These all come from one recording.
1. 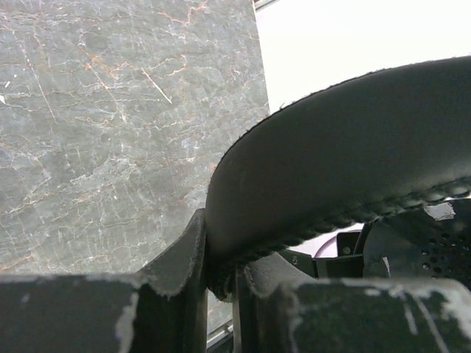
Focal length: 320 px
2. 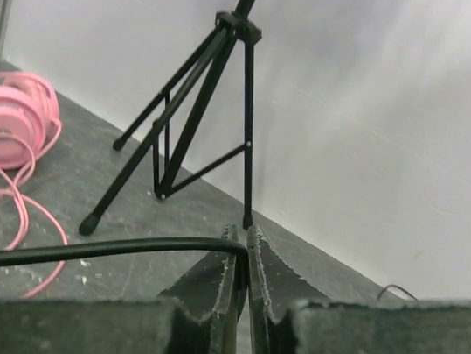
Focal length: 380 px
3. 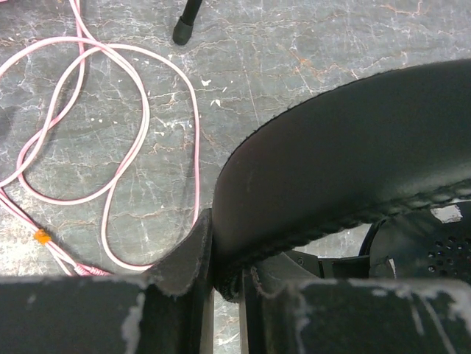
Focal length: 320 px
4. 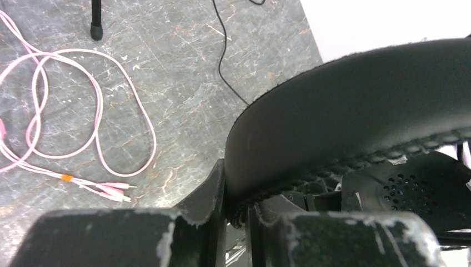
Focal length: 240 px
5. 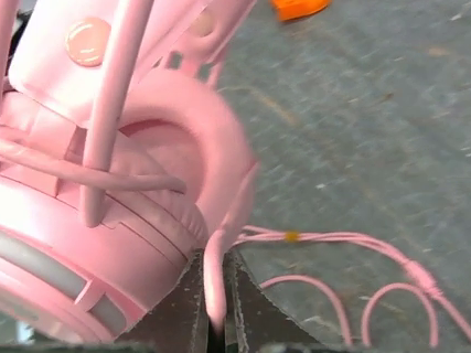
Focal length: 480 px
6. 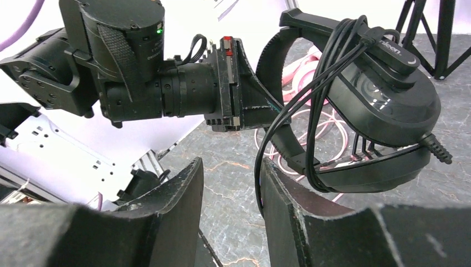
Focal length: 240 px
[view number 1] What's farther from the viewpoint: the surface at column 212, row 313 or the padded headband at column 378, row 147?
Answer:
That would be the surface at column 212, row 313.
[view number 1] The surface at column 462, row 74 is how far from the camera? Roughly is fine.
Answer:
It's about 0.07 metres away.
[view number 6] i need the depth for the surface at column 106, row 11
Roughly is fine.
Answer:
That's 0.16 metres.
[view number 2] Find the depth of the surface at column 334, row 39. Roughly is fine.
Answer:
I'd say 0.64 metres.
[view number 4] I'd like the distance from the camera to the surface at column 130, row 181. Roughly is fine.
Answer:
I'd estimate 0.39 metres.
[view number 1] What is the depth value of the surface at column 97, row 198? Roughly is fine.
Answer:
About 0.37 metres.
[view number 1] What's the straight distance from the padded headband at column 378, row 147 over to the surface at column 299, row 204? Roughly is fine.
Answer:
About 0.02 metres apart.
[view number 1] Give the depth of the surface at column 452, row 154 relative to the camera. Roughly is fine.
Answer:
0.06 metres.
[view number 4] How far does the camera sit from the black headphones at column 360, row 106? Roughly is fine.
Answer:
0.06 metres.
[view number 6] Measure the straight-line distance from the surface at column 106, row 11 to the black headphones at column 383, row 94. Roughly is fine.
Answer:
roughly 0.19 metres
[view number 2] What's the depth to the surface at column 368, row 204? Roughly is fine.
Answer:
Approximately 0.69 metres.
